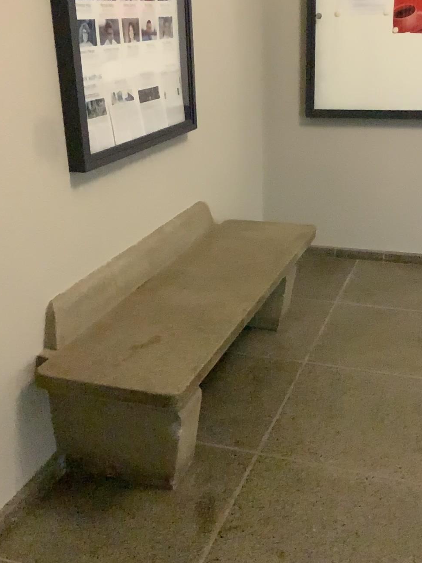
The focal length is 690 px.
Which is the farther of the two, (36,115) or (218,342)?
(218,342)

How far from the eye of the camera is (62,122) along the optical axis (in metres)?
2.27

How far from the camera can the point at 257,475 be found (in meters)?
2.35

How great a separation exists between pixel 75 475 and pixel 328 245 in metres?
2.42

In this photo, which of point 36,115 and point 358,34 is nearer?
point 36,115

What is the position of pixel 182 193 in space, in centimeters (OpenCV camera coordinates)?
(-13, -41, 322)

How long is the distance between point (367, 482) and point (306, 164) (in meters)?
2.35

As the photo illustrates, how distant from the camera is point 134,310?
2.57 meters

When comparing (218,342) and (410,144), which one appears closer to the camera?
(218,342)

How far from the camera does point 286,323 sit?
11.3 ft

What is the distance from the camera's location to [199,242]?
326cm

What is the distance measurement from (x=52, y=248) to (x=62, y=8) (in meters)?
0.77

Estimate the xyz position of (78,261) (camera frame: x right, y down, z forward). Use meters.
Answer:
(-0.47, -0.07, 2.49)

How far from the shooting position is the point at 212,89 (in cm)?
343

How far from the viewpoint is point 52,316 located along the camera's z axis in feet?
7.57

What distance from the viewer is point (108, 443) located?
2347 mm

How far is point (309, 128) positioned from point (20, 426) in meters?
2.60

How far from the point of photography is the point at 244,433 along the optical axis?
2.59m

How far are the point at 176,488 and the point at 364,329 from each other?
1.42 metres

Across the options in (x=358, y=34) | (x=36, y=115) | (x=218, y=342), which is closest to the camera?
(x=36, y=115)

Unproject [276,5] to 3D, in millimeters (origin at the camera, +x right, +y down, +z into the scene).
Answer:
(381, -1601, 3917)

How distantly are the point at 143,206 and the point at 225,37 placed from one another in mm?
1226

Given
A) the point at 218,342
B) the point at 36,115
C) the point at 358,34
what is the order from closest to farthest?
the point at 36,115 < the point at 218,342 < the point at 358,34
